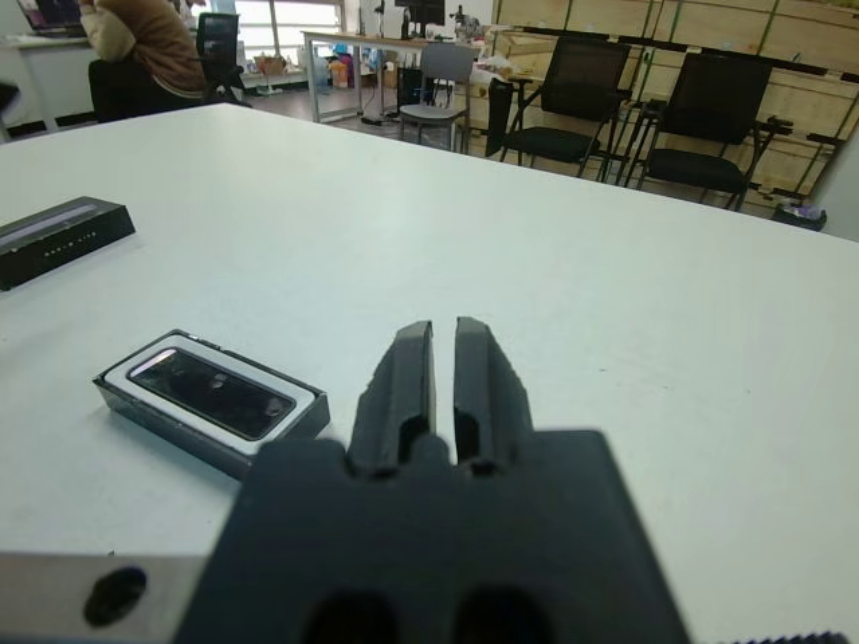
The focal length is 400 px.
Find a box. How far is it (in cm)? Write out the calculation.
Pixel: (121, 391)
Edges: (186, 451), (235, 352)
Span in the image = √((235 - 186)² + (451 - 352)²) = 110 px
True span ≈ 5.3 cm
Depth = focal length × true span / span in the image = 400 × 5.3 / 110 = 19.3 cm
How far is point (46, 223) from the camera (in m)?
0.314
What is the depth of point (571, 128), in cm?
239.1
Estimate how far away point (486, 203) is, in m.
0.490
